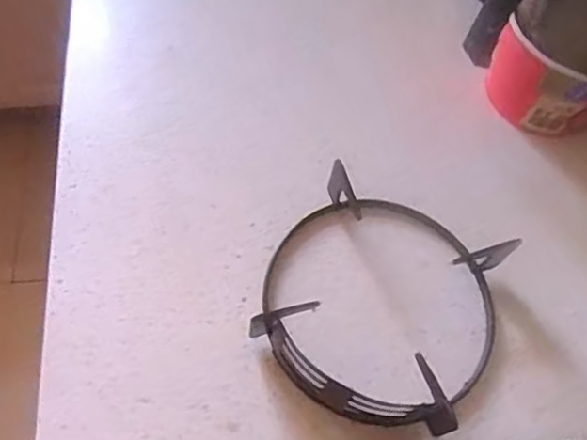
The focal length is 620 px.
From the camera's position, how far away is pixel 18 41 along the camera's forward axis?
116.3 centimetres

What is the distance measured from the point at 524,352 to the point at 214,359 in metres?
0.259

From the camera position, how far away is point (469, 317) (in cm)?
55.7

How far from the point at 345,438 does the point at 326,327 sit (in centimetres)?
8.8

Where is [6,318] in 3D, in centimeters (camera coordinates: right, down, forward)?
(-69.5, 23.9, 144.1)

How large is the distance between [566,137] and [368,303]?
0.884 feet

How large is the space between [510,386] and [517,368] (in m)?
0.019

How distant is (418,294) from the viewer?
0.562 meters

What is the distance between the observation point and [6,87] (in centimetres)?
126.4

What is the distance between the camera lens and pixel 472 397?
0.530 m

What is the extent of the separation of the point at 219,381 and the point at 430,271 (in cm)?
20.8

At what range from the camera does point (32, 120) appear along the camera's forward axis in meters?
1.330

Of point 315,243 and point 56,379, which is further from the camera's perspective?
point 315,243

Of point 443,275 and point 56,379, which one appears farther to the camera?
point 443,275

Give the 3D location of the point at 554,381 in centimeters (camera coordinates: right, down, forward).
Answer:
(21.0, 13.0, 55.1)

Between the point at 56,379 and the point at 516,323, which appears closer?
the point at 56,379

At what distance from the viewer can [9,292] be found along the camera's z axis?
1.436 metres

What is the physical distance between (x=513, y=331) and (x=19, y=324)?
1.244 metres

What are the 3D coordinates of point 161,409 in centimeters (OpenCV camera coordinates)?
(-10.8, 15.3, 50.4)

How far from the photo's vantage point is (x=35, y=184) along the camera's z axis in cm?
139.0

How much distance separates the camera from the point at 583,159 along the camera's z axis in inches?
25.25
